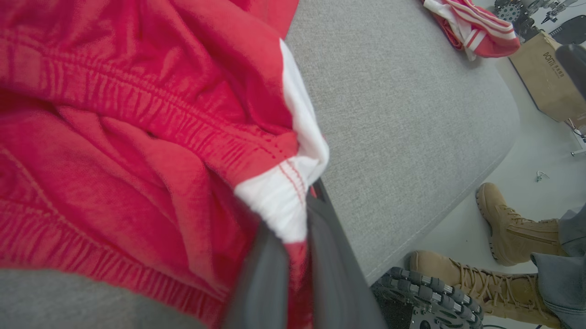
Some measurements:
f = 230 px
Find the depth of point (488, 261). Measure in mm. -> About 666 millimetres from the camera.
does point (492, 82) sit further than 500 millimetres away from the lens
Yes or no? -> No
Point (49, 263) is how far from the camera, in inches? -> It's 3.0 inches away.
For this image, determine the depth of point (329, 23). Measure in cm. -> Close to 18.7 centimetres.
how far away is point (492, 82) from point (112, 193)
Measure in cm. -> That's roughly 48.0 centimetres.
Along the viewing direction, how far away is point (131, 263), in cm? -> That's 8.7 centimetres.
